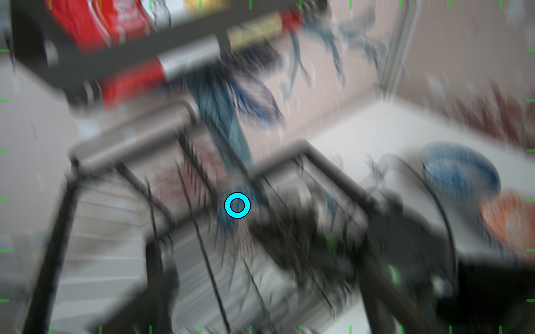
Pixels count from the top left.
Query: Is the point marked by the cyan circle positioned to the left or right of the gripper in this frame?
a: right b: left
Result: b: left
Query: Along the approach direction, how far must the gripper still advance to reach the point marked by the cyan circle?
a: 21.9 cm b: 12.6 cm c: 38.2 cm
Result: a: 21.9 cm
